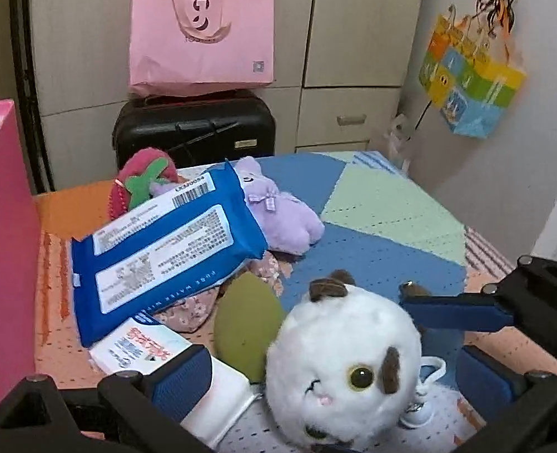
Which one is more distant from the lens: the black suitcase seen at (193, 131) or the spot at pixel (0, 313)? Answer in a sentence.
Answer:
My answer is the black suitcase seen at (193, 131).
From this vantage point, how far off is the blue wipes pack seen at (164, 249)? Tell me briefly.
Answer:
9 in.
What's the camera depth reading for the small tissue pack seen at (142, 348)? Tell me briefly.
Answer:
Somewhere near 8 in.
Estimate the camera's range to the pink bag seen at (200, 31). Tell me briefly.
Answer:
Roughly 32 in.
The patchwork tablecloth seen at (393, 220) — depth? Tell me briefly.
Answer:
About 14 in from the camera.
From the camera, how far is the spot at pixel (315, 136)? Tell me briefly.
Answer:
48 in, roughly.
Which one is deeper in the image, the red strawberry plush seen at (139, 180) or the round white plush toy seen at (342, 365)? Tell me briefly.
Answer:
Farther: the red strawberry plush
